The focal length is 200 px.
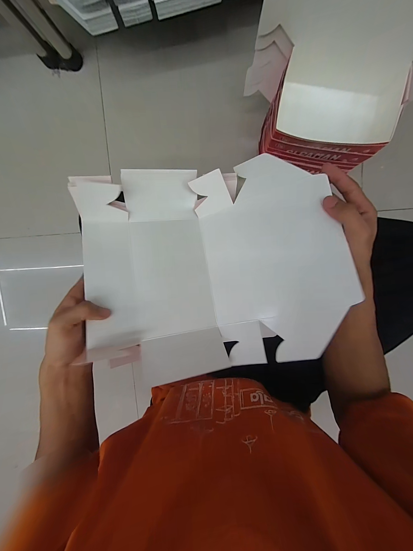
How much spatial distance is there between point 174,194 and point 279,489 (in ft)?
1.187

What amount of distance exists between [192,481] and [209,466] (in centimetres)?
2.3

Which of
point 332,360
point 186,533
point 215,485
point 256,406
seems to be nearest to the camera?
point 186,533

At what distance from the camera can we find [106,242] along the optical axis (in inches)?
11.03

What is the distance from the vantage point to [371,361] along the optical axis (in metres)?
0.286

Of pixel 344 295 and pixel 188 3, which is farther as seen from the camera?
pixel 188 3

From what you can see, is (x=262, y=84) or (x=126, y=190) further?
(x=262, y=84)

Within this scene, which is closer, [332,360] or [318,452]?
[318,452]

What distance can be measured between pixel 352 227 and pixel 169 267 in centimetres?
24.5

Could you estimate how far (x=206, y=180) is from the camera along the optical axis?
289 millimetres

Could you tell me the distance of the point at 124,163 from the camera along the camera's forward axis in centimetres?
62.7

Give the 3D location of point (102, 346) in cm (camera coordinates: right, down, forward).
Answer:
(-12.8, 8.7, 24.7)

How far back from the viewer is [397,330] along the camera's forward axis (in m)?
0.352

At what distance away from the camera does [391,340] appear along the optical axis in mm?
358

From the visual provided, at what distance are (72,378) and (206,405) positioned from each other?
18.4cm

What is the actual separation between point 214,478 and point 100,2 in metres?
0.670

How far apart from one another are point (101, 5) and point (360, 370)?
689 millimetres

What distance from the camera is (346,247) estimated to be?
243 mm

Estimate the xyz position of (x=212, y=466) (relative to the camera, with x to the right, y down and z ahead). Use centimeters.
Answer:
(0.7, 20.1, 21.2)

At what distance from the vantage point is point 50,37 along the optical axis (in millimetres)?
415

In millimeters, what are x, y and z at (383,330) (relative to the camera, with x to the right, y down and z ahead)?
(323, 100, 368)

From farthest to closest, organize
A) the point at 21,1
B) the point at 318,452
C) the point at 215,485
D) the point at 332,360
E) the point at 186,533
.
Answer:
the point at 21,1 > the point at 332,360 > the point at 318,452 > the point at 215,485 > the point at 186,533

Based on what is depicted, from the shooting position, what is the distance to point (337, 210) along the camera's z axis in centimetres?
24.2
